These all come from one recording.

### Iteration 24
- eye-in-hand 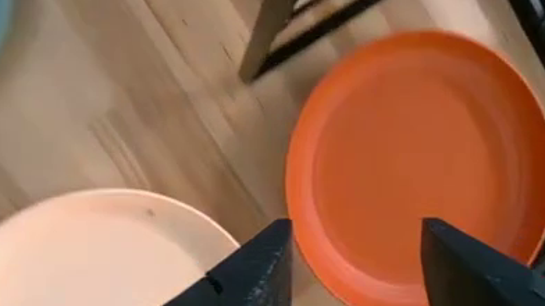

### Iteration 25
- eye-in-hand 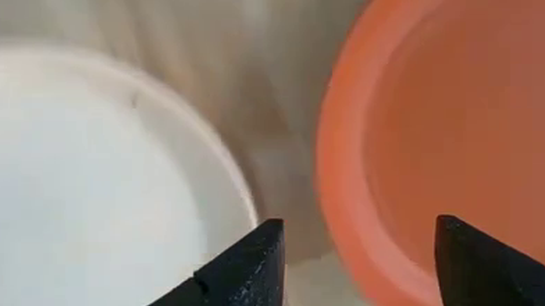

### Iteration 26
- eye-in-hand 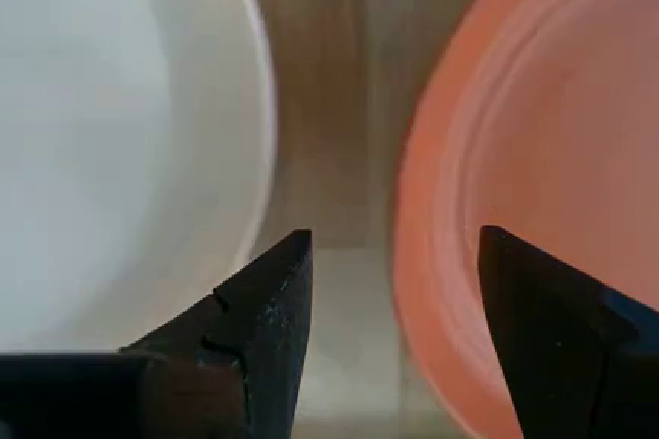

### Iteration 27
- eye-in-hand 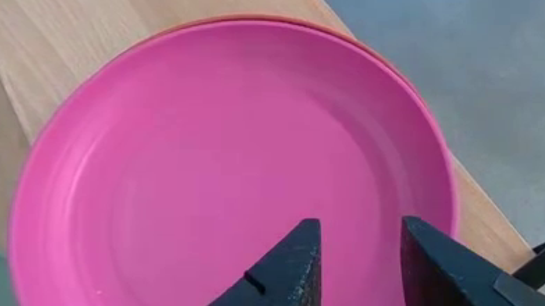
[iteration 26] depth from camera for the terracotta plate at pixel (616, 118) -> The distance between the lens and the terracotta plate at pixel (616, 118) is 0.141 m.
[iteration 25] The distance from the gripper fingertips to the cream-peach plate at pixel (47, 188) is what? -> The distance separating the cream-peach plate at pixel (47, 188) from the fingertips is 0.173 m.
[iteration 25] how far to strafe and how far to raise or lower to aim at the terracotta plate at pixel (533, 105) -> The planar move that aligns the end effector with the terracotta plate at pixel (533, 105) is 0.087 m to the right and 0.007 m up.
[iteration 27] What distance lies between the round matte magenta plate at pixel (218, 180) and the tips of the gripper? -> Measured at the fingertips, my distance to the round matte magenta plate at pixel (218, 180) is 0.134 m.
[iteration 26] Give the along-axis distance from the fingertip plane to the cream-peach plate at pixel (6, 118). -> For the fingertips to be even with the cream-peach plate at pixel (6, 118), the arm must advance 0.035 m.
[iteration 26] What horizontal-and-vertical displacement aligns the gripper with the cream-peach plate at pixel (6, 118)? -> Lining the jaws up with the cream-peach plate at pixel (6, 118) requires a translation of 0.105 m to the left and 0.020 m up.
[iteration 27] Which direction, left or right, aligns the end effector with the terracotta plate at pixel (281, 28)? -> The terracotta plate at pixel (281, 28) lies to the gripper's left.
